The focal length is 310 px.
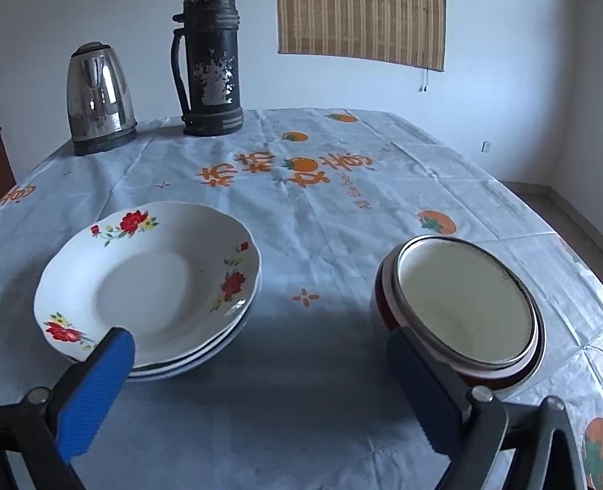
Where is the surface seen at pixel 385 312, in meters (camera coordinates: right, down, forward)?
(0.046, 0.036, 0.158)

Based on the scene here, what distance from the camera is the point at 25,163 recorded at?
155.9 centimetres

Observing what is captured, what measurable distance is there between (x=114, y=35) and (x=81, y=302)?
1930 millimetres

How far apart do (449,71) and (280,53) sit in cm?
123.6

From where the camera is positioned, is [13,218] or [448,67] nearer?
[13,218]

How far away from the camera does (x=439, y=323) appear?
20.7cm

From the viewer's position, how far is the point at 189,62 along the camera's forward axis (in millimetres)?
500

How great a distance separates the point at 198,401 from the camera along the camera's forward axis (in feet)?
0.546

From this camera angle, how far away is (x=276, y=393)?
17.8 centimetres

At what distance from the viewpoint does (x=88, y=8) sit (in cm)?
108.3

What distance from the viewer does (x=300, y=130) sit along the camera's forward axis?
0.618m

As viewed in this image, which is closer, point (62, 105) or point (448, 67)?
point (62, 105)

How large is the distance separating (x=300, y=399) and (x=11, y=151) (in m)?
2.683

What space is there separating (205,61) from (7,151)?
7.600 ft

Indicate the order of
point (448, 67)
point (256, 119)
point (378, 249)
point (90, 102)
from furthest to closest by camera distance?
point (448, 67), point (256, 119), point (90, 102), point (378, 249)

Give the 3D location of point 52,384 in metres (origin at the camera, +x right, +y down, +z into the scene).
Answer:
(-0.175, 0.104, 0.148)

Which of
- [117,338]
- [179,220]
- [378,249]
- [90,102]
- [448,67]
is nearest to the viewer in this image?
[117,338]

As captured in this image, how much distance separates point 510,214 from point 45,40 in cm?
243.2

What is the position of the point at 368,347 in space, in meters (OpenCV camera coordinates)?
(0.051, 0.075, 0.213)

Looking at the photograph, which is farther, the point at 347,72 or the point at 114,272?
the point at 347,72

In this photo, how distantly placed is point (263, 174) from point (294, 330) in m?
0.272

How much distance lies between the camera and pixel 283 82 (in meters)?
1.716

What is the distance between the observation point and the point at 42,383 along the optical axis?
0.478ft
